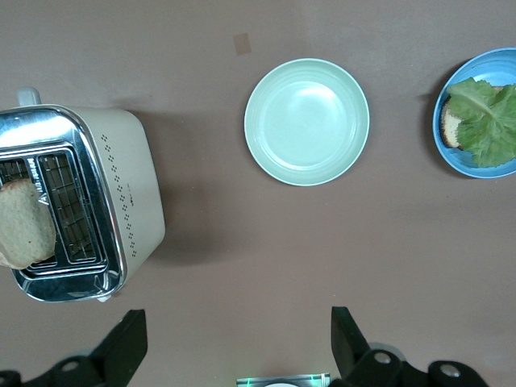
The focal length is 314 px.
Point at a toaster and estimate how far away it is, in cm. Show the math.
Pixel: (121, 177)
Edges: (67, 107), (96, 298)
Size in pixels = √((96 − 67)² + (298 − 107)²) = 193 px
Physical size ≈ 24.2 cm
Distance = focal length × physical size ÷ size in pixels = 314 × 24.2 ÷ 193 = 39.4 cm
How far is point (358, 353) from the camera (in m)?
0.11
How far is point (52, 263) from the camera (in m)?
0.40
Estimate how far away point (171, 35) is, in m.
0.49
